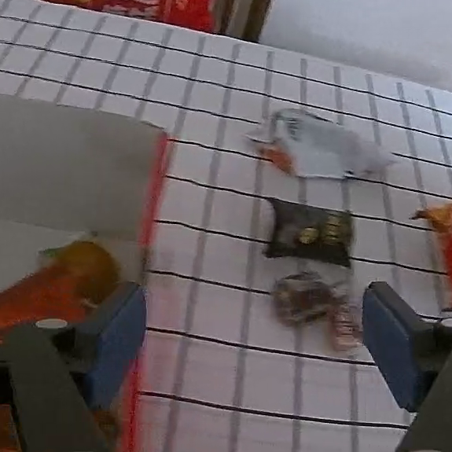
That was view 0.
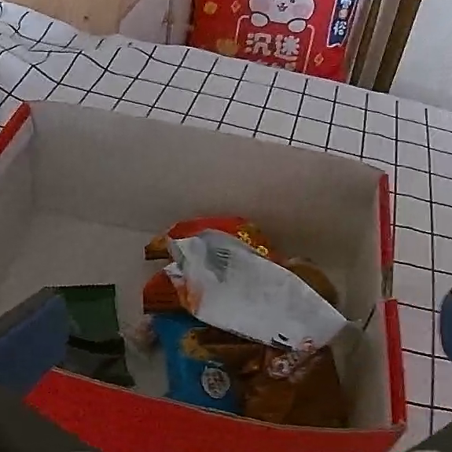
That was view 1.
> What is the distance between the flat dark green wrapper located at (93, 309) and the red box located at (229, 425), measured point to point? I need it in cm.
18.0
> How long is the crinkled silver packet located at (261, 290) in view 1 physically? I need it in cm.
10.7
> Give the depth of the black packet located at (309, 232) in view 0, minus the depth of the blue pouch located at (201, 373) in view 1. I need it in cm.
7.8
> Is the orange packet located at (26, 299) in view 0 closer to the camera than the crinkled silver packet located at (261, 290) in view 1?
yes
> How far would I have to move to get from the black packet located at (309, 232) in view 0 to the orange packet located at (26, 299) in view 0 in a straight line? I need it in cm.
21.5
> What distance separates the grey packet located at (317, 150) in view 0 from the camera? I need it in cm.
52.0
